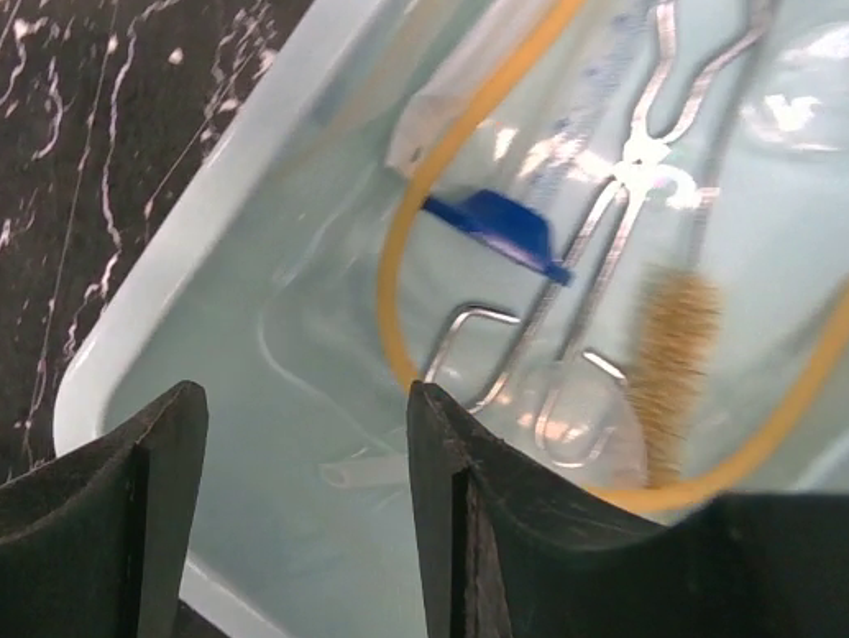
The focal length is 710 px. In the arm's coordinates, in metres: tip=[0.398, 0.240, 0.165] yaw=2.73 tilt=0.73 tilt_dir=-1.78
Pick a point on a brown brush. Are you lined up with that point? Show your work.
Brown brush: at (669, 355)
Where the gripper would land if lowered straight down: (375, 300)
Gap right in the picture ≈ 0.113 m
Gap up in the picture ≈ -0.018 m
Picture right, in the arm's axes = (cos(yaw), sin(yaw)) = (cos(2.73), sin(2.73)) = (-0.916, 0.400)
Picture up, in the arm's axes = (-sin(yaw), cos(yaw)) = (-0.400, -0.916)
Move = gap right * picture right + gap up * picture up = 0.113 * (-0.916, 0.400) + (-0.018) * (-0.400, -0.916) = (-0.096, 0.062) m
Goal = tip + move = (0.398, 0.240) + (-0.096, 0.062) = (0.302, 0.302) m
Distance to move = sqrt((-0.096)^2 + 0.062^2) = 0.114 m
Lined up (within 0.02 m)? 0.114 >= 0.02, so no
